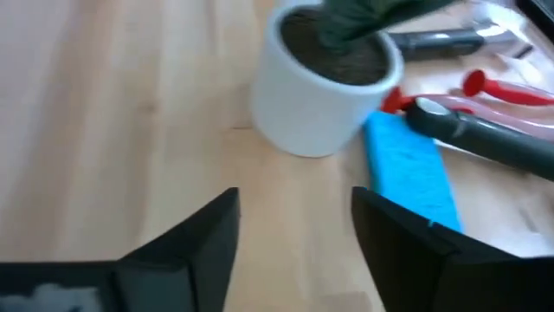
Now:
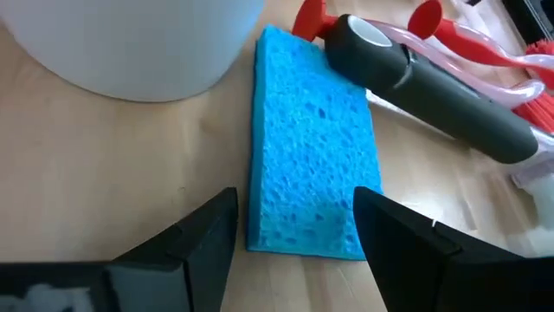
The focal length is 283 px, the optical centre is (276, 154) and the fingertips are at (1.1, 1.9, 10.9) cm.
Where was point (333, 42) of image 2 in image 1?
[411, 113]
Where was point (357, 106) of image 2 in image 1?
[429, 150]
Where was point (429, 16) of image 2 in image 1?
[475, 81]
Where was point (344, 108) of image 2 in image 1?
[422, 152]
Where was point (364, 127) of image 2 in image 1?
[437, 163]
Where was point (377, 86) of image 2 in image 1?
[442, 137]
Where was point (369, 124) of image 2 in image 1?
[439, 161]
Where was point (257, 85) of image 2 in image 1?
[371, 145]
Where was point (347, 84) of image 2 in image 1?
[423, 137]
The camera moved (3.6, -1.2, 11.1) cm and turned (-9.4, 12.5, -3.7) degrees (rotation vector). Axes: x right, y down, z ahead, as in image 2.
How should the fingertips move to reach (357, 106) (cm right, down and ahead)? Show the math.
Match in image 1: (429, 150)
Lens distortion: small
Corrected for the turn = (429, 150) rotated by (9.4, -12.5, 3.7) degrees = (359, 113)
Disparity in y = 113 - 106 = 7 px, too small to triangulate
Estimated depth ~ 14.3 cm
Right of the camera = (x - centre x) * depth / focal length = (357 - 276) * 14.3 / 283 = 4.1 cm
Down from the camera = (y - centre y) * depth / focal length = (106 - 154) * 14.3 / 283 = -2.4 cm
Offset = (right, down, depth) - fingertips = (4.1, -2.4, 14.3) - (1.1, 1.9, 10.9) = (3.0, -4.3, 3.4) cm
Would the fingertips close on that exact spot? no
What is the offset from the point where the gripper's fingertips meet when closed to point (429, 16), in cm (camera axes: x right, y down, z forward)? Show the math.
Match in image 1: (475, 81)
Lens distortion: small
Corrected for the turn = (475, 81) rotated by (9.4, -12.5, 3.7) degrees = (406, 51)
Disparity in y = 51 - 16 = 35 px
Pixels from centre = 51 - 154 = -103 px
Depth = (focal length * move down - pixels from centre * move ahead) / disparity = (283 * (-1.2) - (-103) * 11.1) / 35 = (-339.6 - (-1143.3)) / 35 = 803.7 / 35 = 23.0 cm
Right of the camera ~ 12.7 cm
Down from the camera ~ -11.4 cm
Offset = (right, down, depth) - fingertips = (12.7, -11.4, 23.0) - (1.1, 1.9, 10.9) = (11.6, -13.3, 12.1) cm
Would the fingertips close on that exact spot? no
